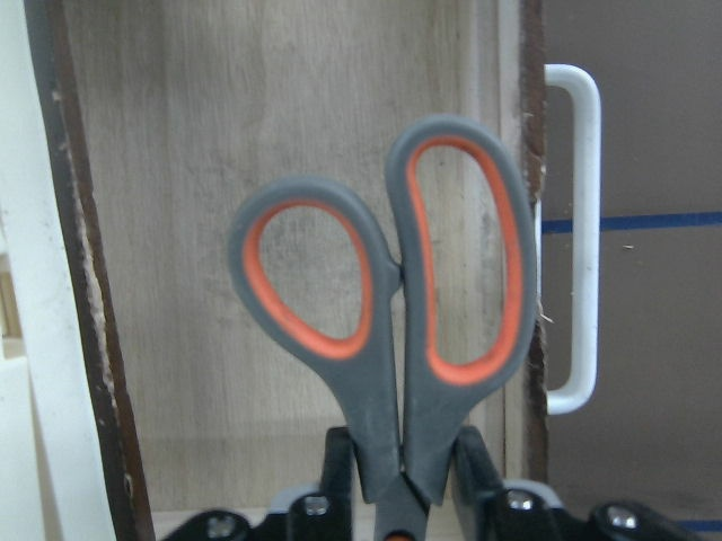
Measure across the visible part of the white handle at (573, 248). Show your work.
Real size ≈ 16.1 cm
Edges: (572, 66), (575, 409)
Size in pixels = √((575 - 572)² + (409 - 66)²) = 343 px
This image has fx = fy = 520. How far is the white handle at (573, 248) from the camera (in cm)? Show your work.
Distance from the camera = focal length · real size / size in pixels = 520 · 16.1 / 343 = 24.4 cm
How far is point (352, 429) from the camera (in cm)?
14.6
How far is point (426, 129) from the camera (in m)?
0.135
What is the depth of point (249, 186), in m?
0.273
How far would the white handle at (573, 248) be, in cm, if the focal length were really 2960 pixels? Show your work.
Distance from the camera = focal length · real size / size in pixels = 2960 · 16.1 / 343 = 138.9 cm
